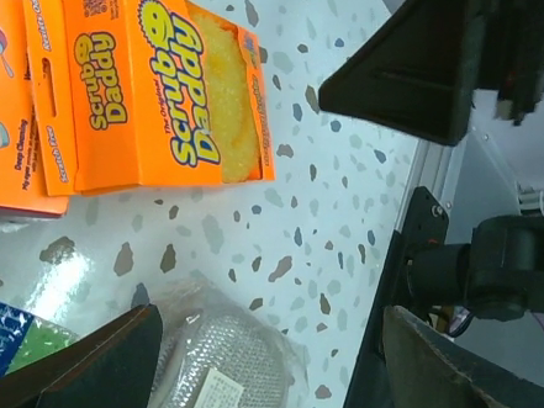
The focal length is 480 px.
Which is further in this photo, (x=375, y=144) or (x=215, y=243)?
(x=375, y=144)

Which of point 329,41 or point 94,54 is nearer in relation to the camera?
point 94,54

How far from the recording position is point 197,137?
10.26 inches

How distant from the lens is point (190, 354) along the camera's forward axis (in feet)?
0.832

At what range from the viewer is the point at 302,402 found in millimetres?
382

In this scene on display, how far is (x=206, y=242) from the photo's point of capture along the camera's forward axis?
340 millimetres

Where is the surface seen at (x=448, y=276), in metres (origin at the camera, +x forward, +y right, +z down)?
(0.449, 0.169, 0.070)

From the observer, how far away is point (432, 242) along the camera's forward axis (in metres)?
0.520

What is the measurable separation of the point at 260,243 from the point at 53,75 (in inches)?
7.54

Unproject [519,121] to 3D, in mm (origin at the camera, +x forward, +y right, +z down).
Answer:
(203, 107, -36)

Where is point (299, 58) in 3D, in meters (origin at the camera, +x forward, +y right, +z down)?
(0.434, 0.025, -0.129)

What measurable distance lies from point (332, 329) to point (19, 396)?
361mm

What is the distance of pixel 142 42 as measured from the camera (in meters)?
0.233

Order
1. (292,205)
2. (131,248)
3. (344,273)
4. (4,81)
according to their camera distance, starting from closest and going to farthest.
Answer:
(4,81) → (131,248) → (292,205) → (344,273)

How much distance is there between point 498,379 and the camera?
0.084 m

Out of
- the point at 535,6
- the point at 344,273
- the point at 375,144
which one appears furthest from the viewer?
the point at 375,144

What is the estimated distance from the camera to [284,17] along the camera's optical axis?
1.404 feet

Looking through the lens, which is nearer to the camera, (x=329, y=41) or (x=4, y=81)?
(x=4, y=81)

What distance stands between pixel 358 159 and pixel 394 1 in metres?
0.217

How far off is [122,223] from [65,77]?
0.096m

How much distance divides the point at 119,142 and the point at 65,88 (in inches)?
1.62

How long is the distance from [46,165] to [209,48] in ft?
0.379

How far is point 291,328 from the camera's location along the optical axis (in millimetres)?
385
